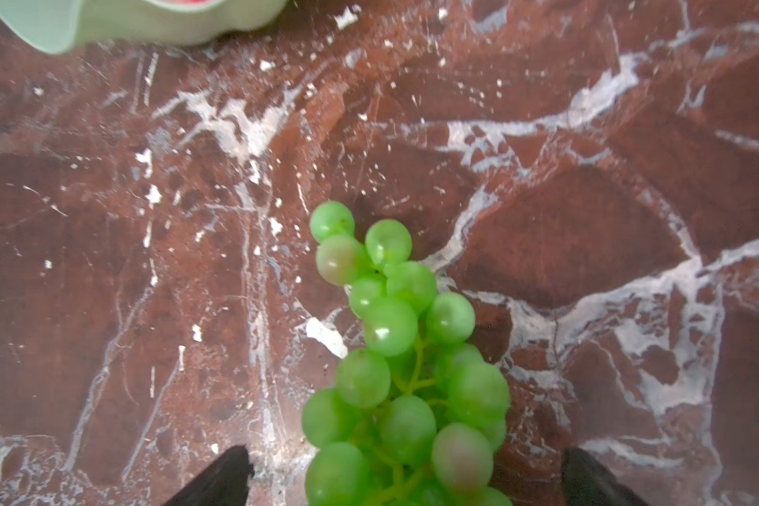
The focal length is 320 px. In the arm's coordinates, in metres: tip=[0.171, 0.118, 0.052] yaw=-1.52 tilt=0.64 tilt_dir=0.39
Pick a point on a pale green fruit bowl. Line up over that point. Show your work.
Pale green fruit bowl: at (55, 24)
Spot straight below the gripper: (399, 456)
Error right in the picture ≈ -0.146 m
Error up in the picture ≈ 0.158 m
Picture right, in the arm's axes = (cos(yaw), sin(yaw)) = (cos(-1.52), sin(-1.52)) = (0.051, -0.999)
Picture up, in the arm's axes = (-sin(yaw), cos(yaw)) = (0.999, 0.051)
Move = error right × picture right + error up × picture up = -0.146 × (0.051, -0.999) + 0.158 × (0.999, 0.051) = (0.150, 0.154) m
New position = tip + move = (0.171, 0.118) + (0.150, 0.154) = (0.321, 0.272) m
Distance to move = √(0.150² + 0.154²) = 0.215 m
Lined up before moving (within 0.02 m)? 0.215 ≥ 0.02, so no
